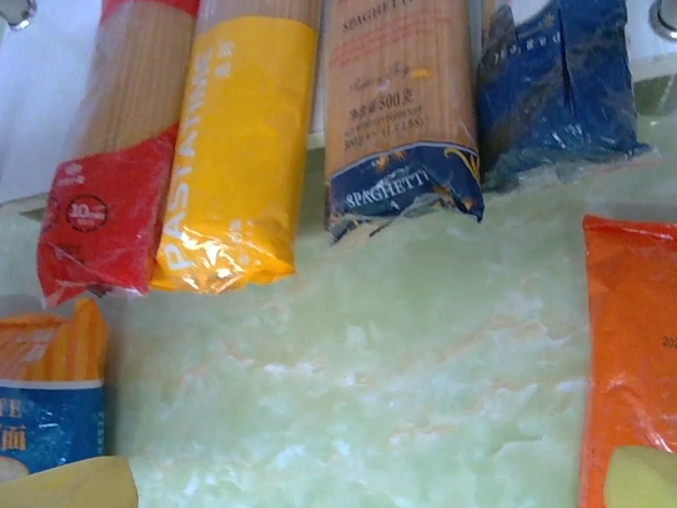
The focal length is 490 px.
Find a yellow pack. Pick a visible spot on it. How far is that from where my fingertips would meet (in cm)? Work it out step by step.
Where the fingertips would meet: pixel (369, 475), depth: about 9.3 cm
Yellow pack: pixel (241, 146), depth: about 25.3 cm
Ahead = object depth - fingertip depth = 25.3 - 9.3 = 16.0 cm
Right of the fingertips: about -6.4 cm
Down from the fingertips: about -10.9 cm
Distance = sqrt(ahead^2 + right^2 + down^2) = sqrt(16.0^2 + (-6.4)^2 + (-10.9)^2) = 20.4 cm
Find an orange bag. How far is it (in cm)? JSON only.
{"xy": [672, 287], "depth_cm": 21.1}
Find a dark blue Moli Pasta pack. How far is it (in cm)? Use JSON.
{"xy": [555, 100], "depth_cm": 18.7}
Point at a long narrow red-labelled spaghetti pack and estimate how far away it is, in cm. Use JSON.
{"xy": [100, 235], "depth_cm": 26.2}
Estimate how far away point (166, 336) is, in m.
0.353
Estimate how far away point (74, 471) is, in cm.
8.3
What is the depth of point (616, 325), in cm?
22.0
